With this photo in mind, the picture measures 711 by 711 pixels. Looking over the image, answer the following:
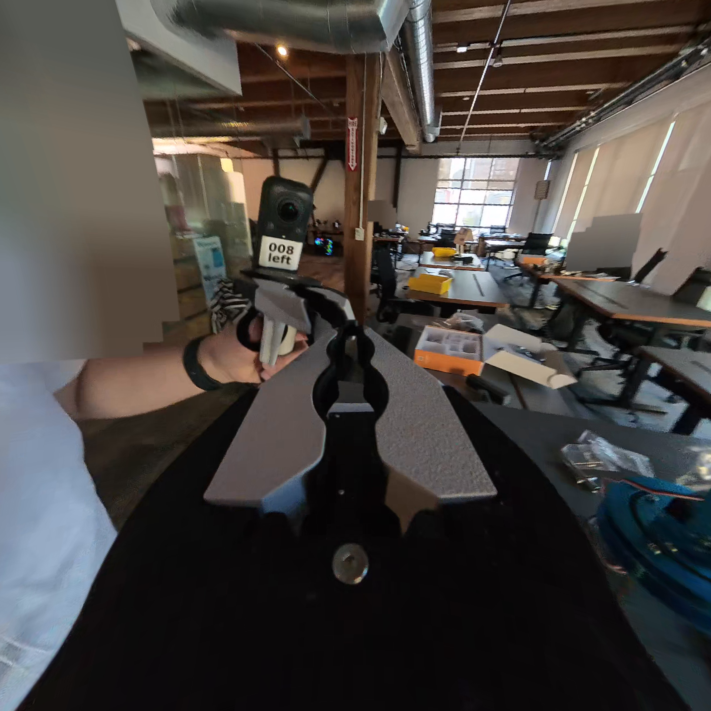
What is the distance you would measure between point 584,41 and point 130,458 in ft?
20.946

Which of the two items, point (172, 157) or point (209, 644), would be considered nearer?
point (209, 644)

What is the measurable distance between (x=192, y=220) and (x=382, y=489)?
3520mm

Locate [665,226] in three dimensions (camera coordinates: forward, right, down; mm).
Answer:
(4290, 4461, -1861)

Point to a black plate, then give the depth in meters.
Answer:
[350, 423], 0.453 meters

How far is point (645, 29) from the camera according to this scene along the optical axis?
3.216 meters

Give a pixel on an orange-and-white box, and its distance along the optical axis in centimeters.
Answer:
(450, 346), 144.4 centimeters

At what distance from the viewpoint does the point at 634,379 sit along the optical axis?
2224 mm

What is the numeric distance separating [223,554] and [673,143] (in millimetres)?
7136

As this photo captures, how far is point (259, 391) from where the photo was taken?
3.72 inches

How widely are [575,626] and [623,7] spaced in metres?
5.594

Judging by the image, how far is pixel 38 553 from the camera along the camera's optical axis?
199 millimetres

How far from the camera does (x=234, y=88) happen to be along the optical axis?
3117 millimetres

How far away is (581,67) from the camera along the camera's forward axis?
4514 mm

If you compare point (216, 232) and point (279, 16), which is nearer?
point (279, 16)

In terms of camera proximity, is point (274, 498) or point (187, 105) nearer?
point (274, 498)

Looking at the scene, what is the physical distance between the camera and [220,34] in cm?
235.2

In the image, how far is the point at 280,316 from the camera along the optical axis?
0.613ft

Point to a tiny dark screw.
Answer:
(348, 324)

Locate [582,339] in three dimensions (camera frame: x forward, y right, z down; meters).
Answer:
(3.546, 2.701, -0.192)
